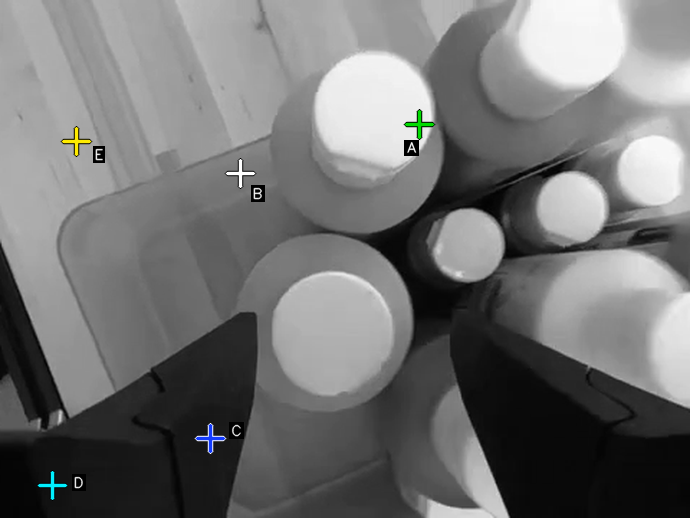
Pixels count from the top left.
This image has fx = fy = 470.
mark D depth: 3.5 cm
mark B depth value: 24.5 cm
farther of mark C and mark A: Mark A
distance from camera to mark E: 25.6 cm
